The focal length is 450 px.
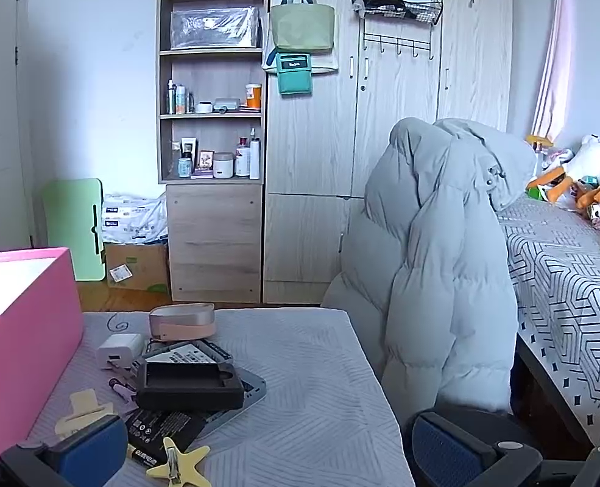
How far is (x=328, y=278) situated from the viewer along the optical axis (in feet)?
7.152

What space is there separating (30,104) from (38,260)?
2167 mm

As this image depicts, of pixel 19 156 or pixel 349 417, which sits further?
pixel 19 156

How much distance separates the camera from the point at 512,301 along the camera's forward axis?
32.99 inches

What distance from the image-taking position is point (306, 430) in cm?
34.4

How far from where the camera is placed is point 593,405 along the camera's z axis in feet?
1.795

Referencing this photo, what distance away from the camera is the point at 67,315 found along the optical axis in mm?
432

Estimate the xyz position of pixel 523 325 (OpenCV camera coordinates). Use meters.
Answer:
(0.466, 0.153, 0.849)

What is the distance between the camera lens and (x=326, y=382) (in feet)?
1.337

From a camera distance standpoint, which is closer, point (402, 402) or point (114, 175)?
point (402, 402)

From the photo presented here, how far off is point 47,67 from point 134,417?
237.7 centimetres

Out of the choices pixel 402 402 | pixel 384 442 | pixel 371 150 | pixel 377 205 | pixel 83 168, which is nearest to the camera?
pixel 384 442

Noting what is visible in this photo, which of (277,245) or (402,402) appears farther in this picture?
(277,245)

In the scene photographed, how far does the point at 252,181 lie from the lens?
2.042 m

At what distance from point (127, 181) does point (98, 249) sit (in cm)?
42.5

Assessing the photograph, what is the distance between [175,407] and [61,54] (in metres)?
2.372

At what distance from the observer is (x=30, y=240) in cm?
224.3

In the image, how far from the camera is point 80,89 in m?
2.111

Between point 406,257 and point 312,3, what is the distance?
1.332 meters

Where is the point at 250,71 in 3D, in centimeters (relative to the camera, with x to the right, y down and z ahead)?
(-22.3, -83.8, 207.5)

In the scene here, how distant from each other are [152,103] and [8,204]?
0.904 metres

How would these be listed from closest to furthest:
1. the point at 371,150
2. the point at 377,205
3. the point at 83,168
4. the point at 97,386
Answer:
1. the point at 97,386
2. the point at 377,205
3. the point at 371,150
4. the point at 83,168

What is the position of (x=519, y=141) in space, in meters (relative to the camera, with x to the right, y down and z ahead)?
(0.507, -0.252, 0.950)
